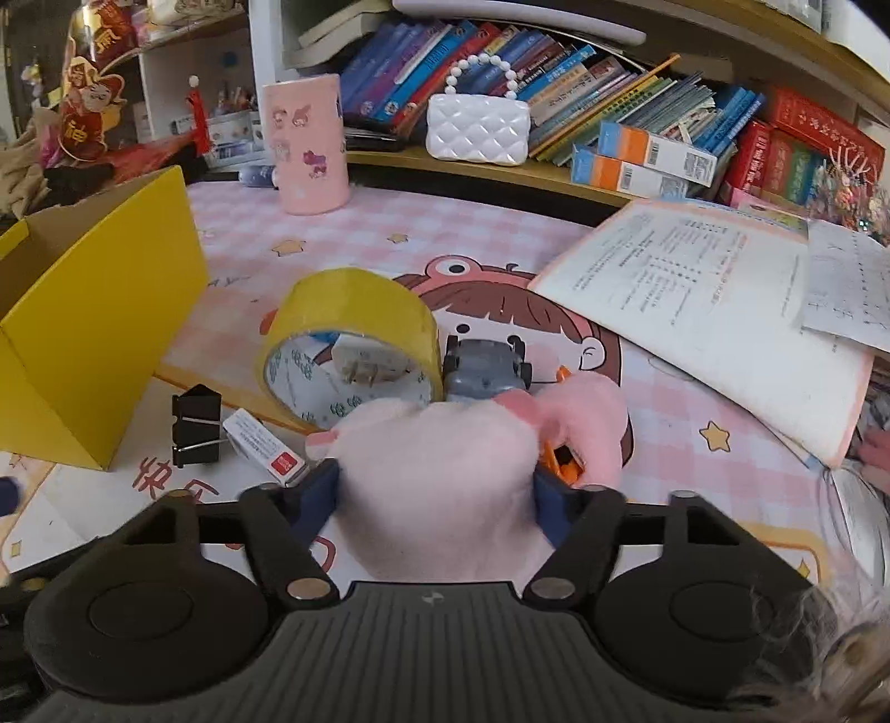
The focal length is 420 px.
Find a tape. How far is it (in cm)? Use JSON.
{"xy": [384, 342], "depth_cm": 17.4}
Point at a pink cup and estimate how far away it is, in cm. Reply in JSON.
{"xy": [304, 111], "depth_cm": 36.4}
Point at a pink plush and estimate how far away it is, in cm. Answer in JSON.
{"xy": [437, 503], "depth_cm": 11.2}
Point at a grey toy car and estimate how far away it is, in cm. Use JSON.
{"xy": [477, 367], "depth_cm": 20.0}
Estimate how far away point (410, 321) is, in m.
0.189
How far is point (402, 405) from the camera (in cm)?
13.9
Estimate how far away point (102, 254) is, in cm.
19.1
